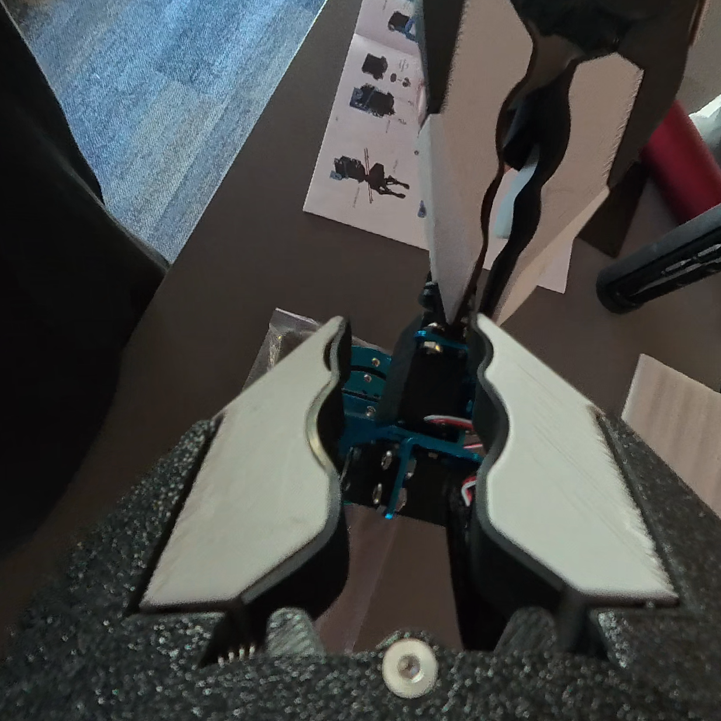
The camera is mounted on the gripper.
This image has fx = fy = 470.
Work out which of pixel (592, 417) and pixel (405, 405) is closer to the camera. Format: JSON
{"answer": "pixel (592, 417)"}
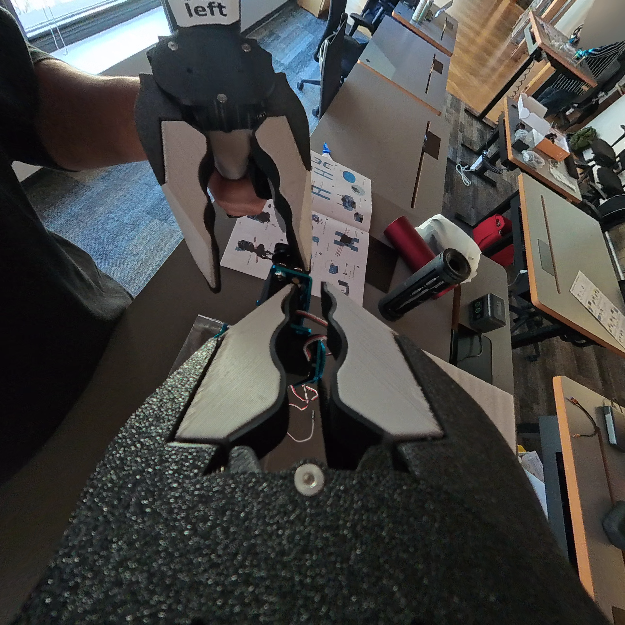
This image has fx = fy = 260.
Work out which of pixel (602, 616) and pixel (400, 55) is closer to the camera. Format: JSON
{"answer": "pixel (602, 616)"}
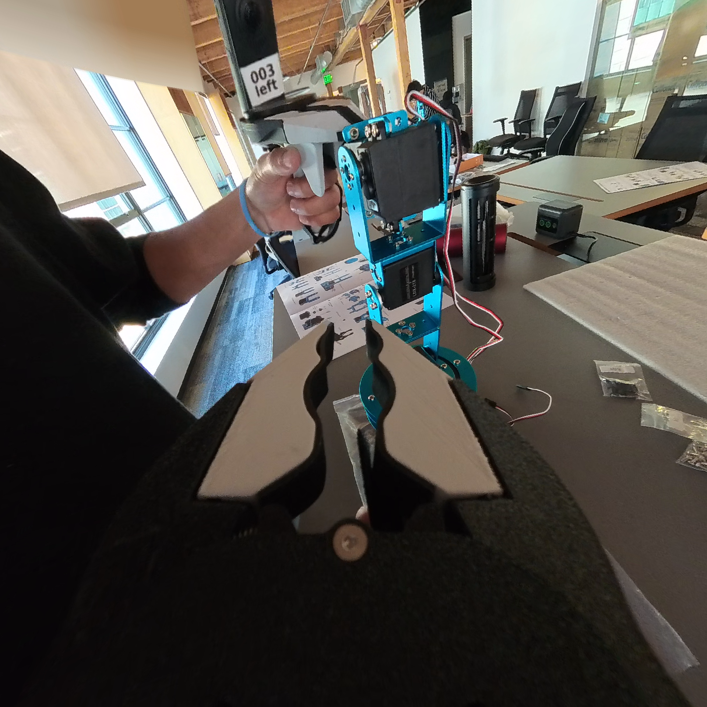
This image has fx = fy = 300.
Work out which of pixel (590, 31) and pixel (79, 531) is closer to the camera. Format: JSON
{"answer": "pixel (79, 531)"}
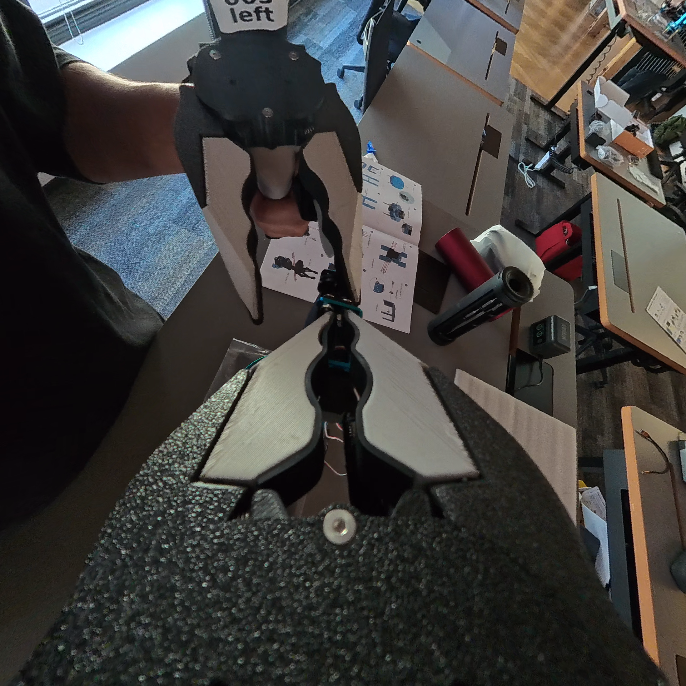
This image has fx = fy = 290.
Work out which of pixel (174, 1) and pixel (326, 50) is closer to the camera. Format: JSON
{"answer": "pixel (174, 1)"}
